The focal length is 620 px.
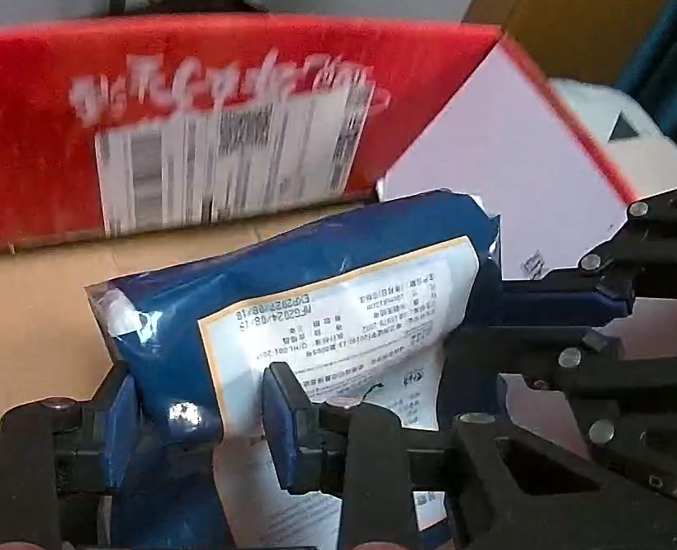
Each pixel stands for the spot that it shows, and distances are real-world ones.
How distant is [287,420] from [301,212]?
0.236 meters

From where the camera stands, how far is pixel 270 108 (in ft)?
0.864

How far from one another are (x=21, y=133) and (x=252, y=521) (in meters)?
0.165

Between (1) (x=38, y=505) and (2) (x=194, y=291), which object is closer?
(1) (x=38, y=505)

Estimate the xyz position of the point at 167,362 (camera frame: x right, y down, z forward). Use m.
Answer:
(-0.042, 0.022, 0.151)

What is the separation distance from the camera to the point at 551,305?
199 millimetres

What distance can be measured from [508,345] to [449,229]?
0.043 metres

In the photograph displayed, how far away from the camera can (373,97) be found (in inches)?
11.43

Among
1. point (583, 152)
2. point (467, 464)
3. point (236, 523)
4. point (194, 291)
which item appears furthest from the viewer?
point (583, 152)

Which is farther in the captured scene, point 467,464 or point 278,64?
point 278,64

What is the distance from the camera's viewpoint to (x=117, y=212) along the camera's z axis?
27.0 cm

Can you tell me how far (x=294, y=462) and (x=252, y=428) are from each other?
5.8 centimetres

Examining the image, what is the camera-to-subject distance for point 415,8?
825 millimetres

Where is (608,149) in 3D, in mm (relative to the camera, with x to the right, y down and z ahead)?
(264, -113, 547)

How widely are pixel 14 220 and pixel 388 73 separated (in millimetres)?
184

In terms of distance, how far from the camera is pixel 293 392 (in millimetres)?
133

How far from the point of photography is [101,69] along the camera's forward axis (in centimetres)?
20.4

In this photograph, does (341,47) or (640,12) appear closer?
(341,47)

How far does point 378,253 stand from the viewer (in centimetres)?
18.4

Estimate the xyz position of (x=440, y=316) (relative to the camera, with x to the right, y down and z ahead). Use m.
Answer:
(0.033, 0.013, 0.195)

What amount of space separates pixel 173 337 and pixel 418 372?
89 millimetres

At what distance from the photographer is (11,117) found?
0.656 feet

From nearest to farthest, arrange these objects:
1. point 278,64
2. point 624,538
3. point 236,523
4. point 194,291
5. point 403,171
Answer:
point 624,538 < point 194,291 < point 236,523 < point 278,64 < point 403,171
